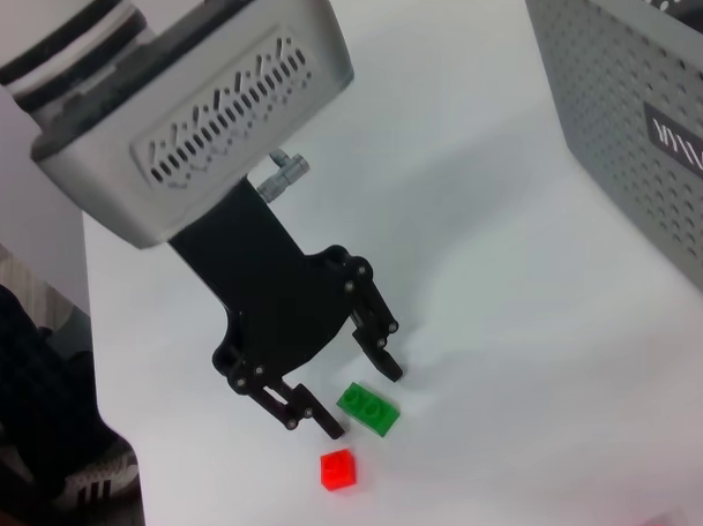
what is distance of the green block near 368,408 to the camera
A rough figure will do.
Roughly 37 centimeters.
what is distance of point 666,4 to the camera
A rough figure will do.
Roughly 43 centimeters.
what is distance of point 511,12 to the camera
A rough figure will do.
Roughly 55 centimeters.
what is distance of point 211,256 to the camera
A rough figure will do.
Roughly 28 centimeters.
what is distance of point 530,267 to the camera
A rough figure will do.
Roughly 39 centimeters.
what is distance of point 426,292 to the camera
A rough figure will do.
Roughly 41 centimeters.
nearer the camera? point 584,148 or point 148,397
Point 584,148 sits closer.
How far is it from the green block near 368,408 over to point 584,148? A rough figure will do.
About 19 centimeters apart.
